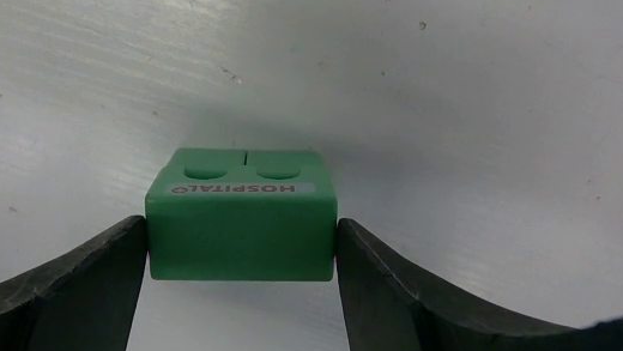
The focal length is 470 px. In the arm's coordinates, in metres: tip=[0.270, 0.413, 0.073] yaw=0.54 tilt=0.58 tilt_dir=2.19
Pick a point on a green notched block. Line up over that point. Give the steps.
Green notched block: at (235, 215)
Going straight down, the gripper lands at: (238, 229)
Gap right in the image ≈ 0.000 m
Gap up in the image ≈ 0.007 m
Image right, in the arm's axes = (cos(yaw), sin(yaw)) = (cos(0.54), sin(0.54)) = (0.858, 0.514)
Image up, in the arm's axes = (-sin(yaw), cos(yaw)) = (-0.514, 0.858)
Move = gap right × image right + gap up × image up = 0.000 × (0.858, 0.514) + 0.007 × (-0.514, 0.858) = (-0.004, 0.006) m
Goal = tip + move = (0.270, 0.413) + (-0.004, 0.006) = (0.266, 0.419) m
Length of the move = √((-0.004)² + 0.006²) = 0.007 m
Lined up already (within 0.02 m)? 0.007 < 0.02, so yes
